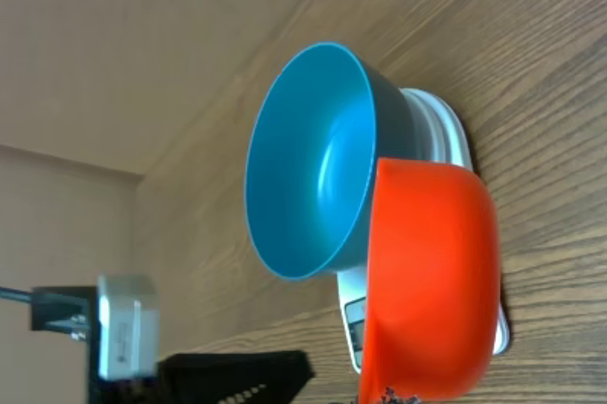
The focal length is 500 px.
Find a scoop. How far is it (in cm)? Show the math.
Position in the image: (432, 264)
Endpoints: (366, 323), (494, 331)
Apparent size = sqrt((494 - 366)^2 + (331 - 323)^2) = 128 px
Actual size: about 2.9 cm
Depth = focal length * actual size / apparent size = 500 * 2.9 / 128 = 11.3 cm
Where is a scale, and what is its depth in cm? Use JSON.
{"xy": [438, 127], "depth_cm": 34.6}
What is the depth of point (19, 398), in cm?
84.2
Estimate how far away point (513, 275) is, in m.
0.329
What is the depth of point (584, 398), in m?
0.285
